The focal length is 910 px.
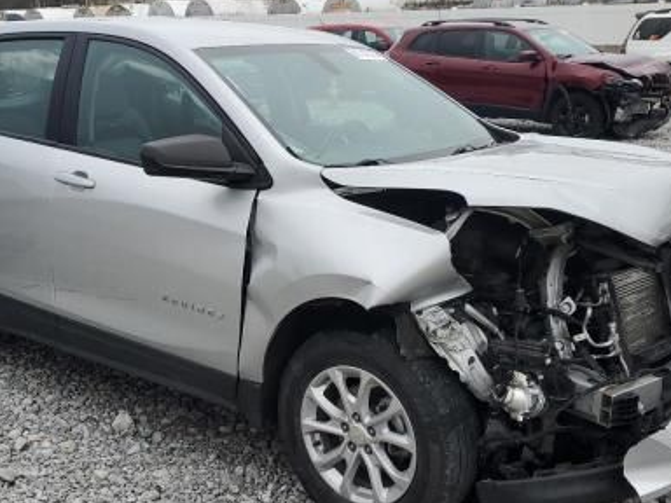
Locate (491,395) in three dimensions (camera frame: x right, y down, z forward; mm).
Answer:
(497, 459, 2885)

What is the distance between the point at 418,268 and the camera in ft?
9.56

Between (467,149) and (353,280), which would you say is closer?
(353,280)

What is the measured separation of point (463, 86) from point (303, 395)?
11214mm

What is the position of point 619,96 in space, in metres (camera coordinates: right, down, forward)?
(3.78, -2.05, 12.42)

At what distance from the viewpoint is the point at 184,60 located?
364 centimetres

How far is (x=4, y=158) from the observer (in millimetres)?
4113

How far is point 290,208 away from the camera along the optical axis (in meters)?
3.18

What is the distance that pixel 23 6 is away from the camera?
6416 centimetres

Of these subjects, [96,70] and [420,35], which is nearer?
[96,70]

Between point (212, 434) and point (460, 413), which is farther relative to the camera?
point (212, 434)

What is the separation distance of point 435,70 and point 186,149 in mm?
11348

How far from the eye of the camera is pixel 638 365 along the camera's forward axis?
9.88 feet

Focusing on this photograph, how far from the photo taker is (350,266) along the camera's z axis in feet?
9.71

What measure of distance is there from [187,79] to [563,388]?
1.87 metres

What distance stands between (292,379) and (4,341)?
258 cm

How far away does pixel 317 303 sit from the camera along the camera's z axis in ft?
10.1

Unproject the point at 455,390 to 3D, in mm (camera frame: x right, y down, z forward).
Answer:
(384, 447, 2910)

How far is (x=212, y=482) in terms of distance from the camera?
3575 mm

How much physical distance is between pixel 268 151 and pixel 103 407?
5.47ft

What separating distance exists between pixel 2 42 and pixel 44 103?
59 centimetres

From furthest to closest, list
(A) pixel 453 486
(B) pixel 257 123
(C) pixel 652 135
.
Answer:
1. (C) pixel 652 135
2. (B) pixel 257 123
3. (A) pixel 453 486

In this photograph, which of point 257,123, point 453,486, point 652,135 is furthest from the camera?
point 652,135
